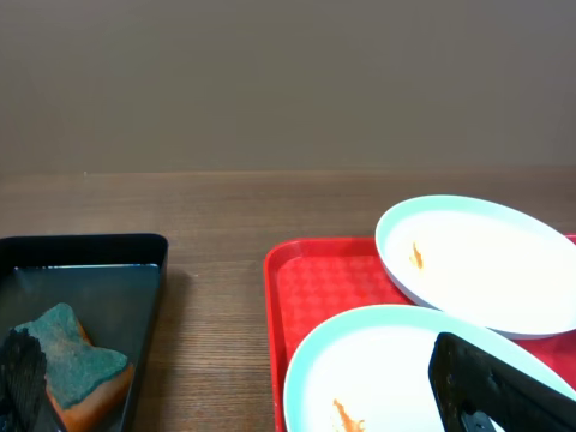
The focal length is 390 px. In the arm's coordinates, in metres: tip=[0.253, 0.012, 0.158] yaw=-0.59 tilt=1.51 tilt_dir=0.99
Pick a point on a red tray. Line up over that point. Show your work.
Red tray: pixel (325, 276)
Going straight down, the gripper lands: below the image
Gap right in the image ≈ 0.083 m
Gap up in the image ≈ 0.236 m
Image right, in the arm's axes = (cos(yaw), sin(yaw)) = (cos(-0.59), sin(-0.59)) = (0.831, -0.556)
Image up, in the arm's axes = (-sin(yaw), cos(yaw)) = (0.556, 0.831)
Move = gap right × image right + gap up × image up = 0.083 × (0.831, -0.556) + 0.236 × (0.556, 0.831) = (0.200, 0.150) m
Target = tip + move = (0.253, 0.012) + (0.200, 0.150) = (0.453, 0.162) m
Length of the move = √(0.200² + 0.150²) = 0.250 m
Lined up before moving (within 0.02 m)? 0.250 ≥ 0.02, so no
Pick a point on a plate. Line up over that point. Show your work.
Plate: pixel (480, 263)
Going straight down, the gripper lands: below the image
Gap right in the image ≈ 0.236 m
Gap up in the image ≈ 0.245 m
Image right, in the arm's axes = (cos(yaw), sin(yaw)) = (cos(-0.59), sin(-0.59)) = (0.831, -0.556)
Image up, in the arm's axes = (-sin(yaw), cos(yaw)) = (0.556, 0.831)
Move = gap right × image right + gap up × image up = 0.236 × (0.831, -0.556) + 0.245 × (0.556, 0.831) = (0.332, 0.072) m
Target = tip + move = (0.253, 0.012) + (0.332, 0.072) = (0.585, 0.084) m
Length of the move = √(0.332² + 0.072²) = 0.340 m
Lined up before moving (within 0.02 m)? 0.340 ≥ 0.02, so no
